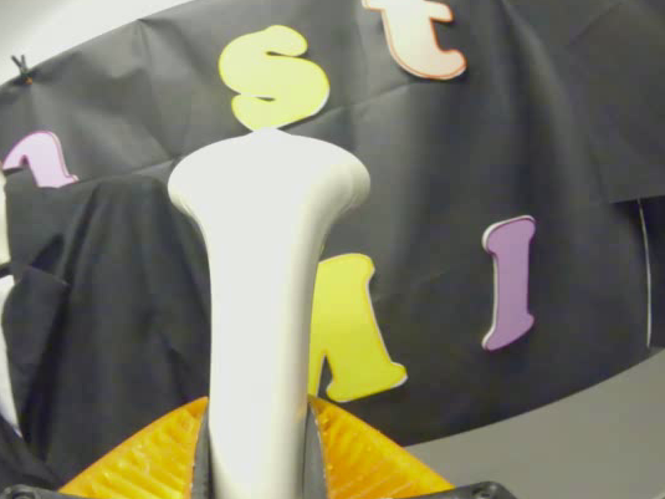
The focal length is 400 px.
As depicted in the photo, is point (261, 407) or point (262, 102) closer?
point (261, 407)

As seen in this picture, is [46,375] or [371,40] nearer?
[46,375]

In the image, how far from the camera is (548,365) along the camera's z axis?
2.450ft

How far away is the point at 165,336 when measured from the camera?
0.290 meters

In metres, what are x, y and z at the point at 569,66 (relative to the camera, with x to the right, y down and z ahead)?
(0.506, -0.408, 0.617)

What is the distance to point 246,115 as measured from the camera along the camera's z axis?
0.704 m

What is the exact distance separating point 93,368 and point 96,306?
0.061 m

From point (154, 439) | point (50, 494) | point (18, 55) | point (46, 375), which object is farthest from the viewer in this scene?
point (18, 55)

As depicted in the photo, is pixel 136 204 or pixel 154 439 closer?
pixel 154 439

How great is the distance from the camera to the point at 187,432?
108 millimetres

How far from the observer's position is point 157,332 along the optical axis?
28.9 centimetres

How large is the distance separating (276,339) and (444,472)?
0.430 meters

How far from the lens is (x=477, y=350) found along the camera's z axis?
0.737 metres

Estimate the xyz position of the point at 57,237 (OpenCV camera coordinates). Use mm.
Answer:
(-233, -11, 285)

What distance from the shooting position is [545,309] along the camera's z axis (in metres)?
0.736

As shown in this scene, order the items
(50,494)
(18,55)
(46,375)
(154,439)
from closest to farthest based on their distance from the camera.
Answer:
(50,494) → (154,439) → (46,375) → (18,55)

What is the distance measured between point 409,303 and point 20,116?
1006mm

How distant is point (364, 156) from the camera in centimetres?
71.2

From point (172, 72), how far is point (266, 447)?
828mm

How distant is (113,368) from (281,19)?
79.0 centimetres

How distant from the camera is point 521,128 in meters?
0.697

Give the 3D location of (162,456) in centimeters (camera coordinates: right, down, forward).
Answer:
(-4.5, 6.9, 9.2)

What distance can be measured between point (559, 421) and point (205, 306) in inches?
18.37
